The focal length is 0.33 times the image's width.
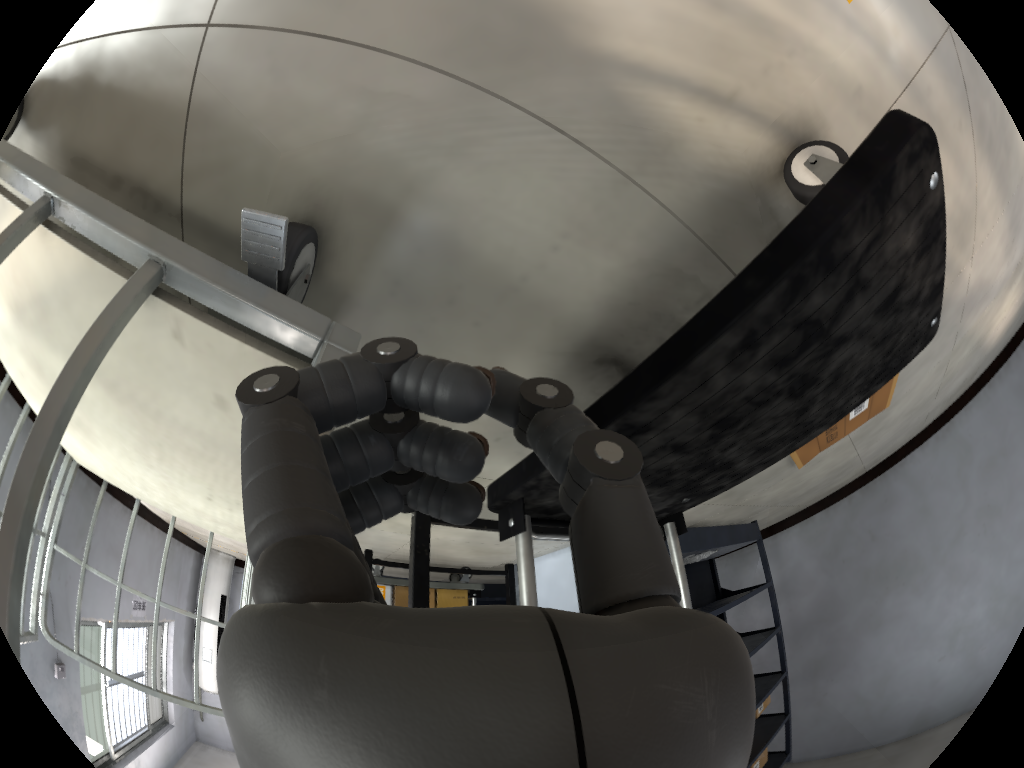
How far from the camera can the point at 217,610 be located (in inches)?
84.64

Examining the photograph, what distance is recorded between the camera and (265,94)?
0.539 ft

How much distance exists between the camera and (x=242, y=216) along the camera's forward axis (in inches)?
6.51

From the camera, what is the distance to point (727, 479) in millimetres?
510

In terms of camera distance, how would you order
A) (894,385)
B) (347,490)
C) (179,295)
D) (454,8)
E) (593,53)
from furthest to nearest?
(894,385) > (179,295) > (593,53) > (454,8) > (347,490)

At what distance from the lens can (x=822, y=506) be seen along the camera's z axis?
203.9cm

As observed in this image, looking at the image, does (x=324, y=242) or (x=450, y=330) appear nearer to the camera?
(x=324, y=242)

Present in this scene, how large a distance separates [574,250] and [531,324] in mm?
111

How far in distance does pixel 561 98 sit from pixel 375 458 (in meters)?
0.29

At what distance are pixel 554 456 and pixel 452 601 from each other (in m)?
1.97

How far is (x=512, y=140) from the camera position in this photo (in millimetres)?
241

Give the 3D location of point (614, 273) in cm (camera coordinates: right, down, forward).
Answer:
(11.5, -12.4, 35.7)

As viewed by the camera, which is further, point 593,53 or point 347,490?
point 593,53

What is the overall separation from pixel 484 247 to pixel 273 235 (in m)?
0.20

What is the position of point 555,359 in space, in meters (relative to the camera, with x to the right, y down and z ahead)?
(0.060, -0.034, 0.464)

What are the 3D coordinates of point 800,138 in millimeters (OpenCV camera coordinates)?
(309, -263, 202)

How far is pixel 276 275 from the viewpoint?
21.0 cm

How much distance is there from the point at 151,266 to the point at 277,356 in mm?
122

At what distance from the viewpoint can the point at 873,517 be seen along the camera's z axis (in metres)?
1.55

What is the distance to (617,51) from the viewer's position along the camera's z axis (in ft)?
0.57

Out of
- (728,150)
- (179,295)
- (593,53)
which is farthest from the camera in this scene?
(179,295)

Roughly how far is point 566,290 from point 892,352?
0.48 meters

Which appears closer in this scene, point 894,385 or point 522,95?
point 522,95
